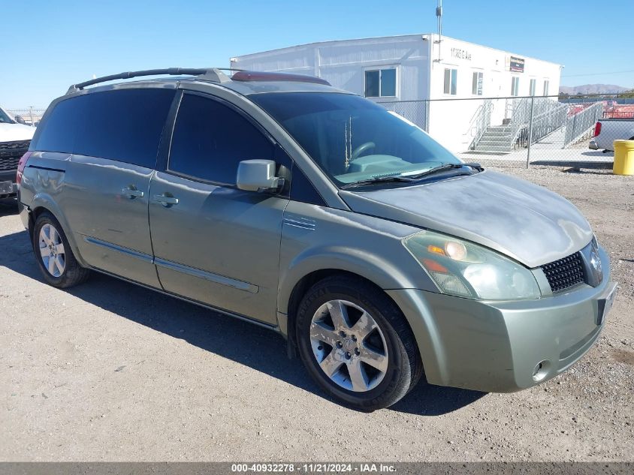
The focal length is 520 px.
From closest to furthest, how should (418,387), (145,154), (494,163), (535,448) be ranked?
(535,448) → (418,387) → (145,154) → (494,163)

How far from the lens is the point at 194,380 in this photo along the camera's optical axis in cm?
347

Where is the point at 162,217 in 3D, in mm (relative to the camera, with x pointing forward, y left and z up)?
(3807, 1123, 147)

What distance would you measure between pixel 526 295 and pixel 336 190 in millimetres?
1180

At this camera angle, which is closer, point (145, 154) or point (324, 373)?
point (324, 373)

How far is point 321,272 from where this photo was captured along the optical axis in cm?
308

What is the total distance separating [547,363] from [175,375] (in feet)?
7.63

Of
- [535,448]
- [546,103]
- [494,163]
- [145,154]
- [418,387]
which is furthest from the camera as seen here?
[546,103]

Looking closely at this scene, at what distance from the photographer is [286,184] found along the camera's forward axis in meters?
3.24

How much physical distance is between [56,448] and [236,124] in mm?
2210

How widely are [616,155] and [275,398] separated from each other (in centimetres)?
1212

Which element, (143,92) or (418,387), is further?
(143,92)

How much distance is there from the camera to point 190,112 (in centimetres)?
382

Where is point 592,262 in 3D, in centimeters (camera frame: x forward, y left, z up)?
(303, -160, -14)

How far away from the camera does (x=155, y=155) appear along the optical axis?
3.97m

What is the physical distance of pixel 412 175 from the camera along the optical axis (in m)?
3.45

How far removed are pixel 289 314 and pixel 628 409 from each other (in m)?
2.03

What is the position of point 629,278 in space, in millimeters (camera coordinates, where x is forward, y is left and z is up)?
(4959, -2967, -392)

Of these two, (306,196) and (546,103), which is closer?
(306,196)

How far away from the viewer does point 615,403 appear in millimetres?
3052

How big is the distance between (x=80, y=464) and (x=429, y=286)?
6.61 ft

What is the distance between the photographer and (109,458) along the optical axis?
274 cm

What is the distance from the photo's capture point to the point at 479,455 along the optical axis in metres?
2.69
